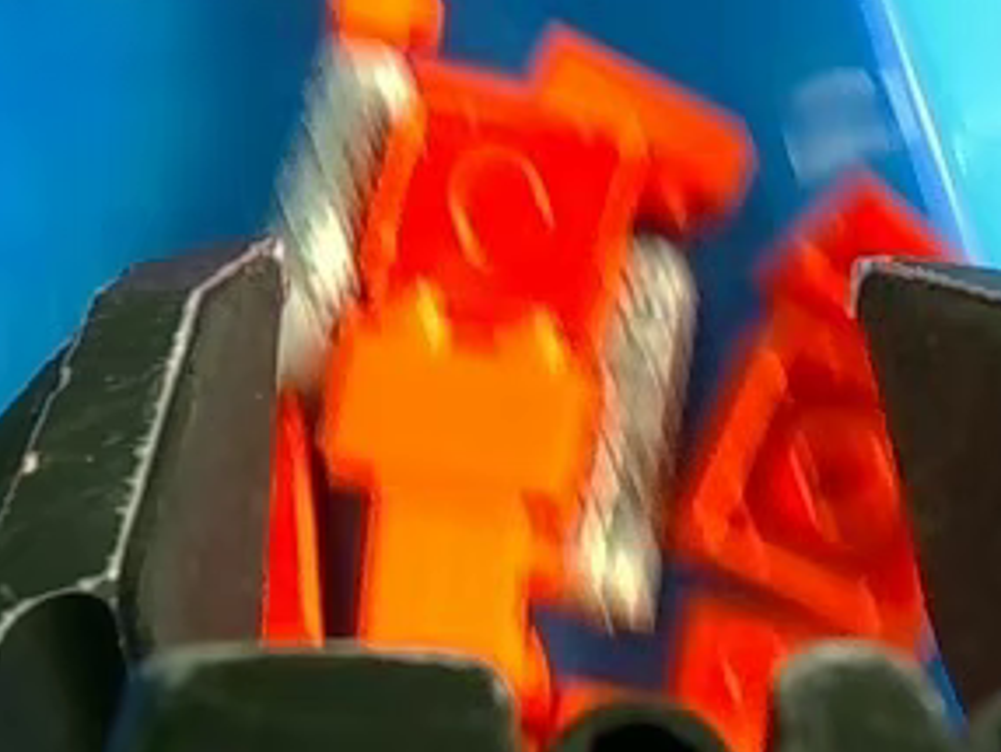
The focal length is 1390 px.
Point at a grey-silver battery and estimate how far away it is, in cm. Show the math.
Location: (365, 85)
Endpoints: (279, 199), (360, 223)
Size in pixels = √((360 - 279)² + (223 - 199)²) = 84 px
Actual size ≈ 1.1 cm
Depth = focal length · actual size / size in pixels = 1390 · 1.1 / 84 = 18.2 cm
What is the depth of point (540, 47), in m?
0.194
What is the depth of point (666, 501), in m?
0.168
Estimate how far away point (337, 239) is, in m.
0.167
